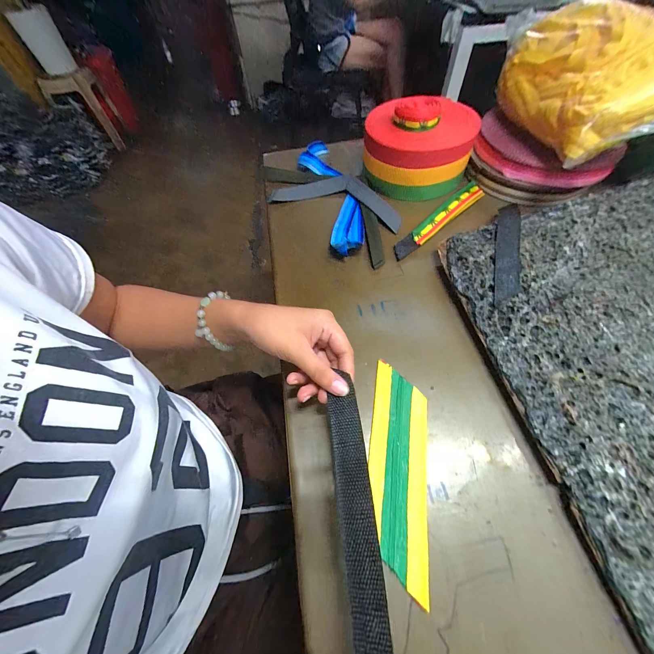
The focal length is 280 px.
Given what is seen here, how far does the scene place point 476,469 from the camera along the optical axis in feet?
0.832

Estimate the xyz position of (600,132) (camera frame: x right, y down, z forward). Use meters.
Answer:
(0.321, -0.229, 0.323)

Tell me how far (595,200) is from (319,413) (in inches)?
17.30

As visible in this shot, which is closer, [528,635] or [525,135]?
[528,635]

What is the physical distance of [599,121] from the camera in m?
0.321

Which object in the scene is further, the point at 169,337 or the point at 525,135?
the point at 525,135

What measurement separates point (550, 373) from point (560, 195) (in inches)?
11.87

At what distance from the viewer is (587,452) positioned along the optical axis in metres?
0.237

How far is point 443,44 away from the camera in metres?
1.035

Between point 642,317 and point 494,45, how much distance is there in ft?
4.051

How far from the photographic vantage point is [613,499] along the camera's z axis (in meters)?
0.220

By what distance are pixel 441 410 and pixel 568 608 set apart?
0.520 feet

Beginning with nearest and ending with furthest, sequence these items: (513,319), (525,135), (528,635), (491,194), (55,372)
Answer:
(55,372) < (528,635) < (513,319) < (525,135) < (491,194)

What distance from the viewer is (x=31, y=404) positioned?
6.13 inches

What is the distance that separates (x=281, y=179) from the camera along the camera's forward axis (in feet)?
1.716

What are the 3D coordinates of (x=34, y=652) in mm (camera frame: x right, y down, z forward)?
(-148, 165, 139)

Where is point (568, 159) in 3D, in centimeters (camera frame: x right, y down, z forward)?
(29.4, -20.4, 33.5)

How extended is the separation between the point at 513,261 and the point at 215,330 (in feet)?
1.168

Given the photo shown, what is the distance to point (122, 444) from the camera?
0.192 metres

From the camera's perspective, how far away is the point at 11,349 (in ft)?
0.506

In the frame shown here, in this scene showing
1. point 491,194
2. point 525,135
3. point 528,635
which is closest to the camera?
point 528,635

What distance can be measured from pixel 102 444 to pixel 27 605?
0.256 feet

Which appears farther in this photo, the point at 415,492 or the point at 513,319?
the point at 513,319
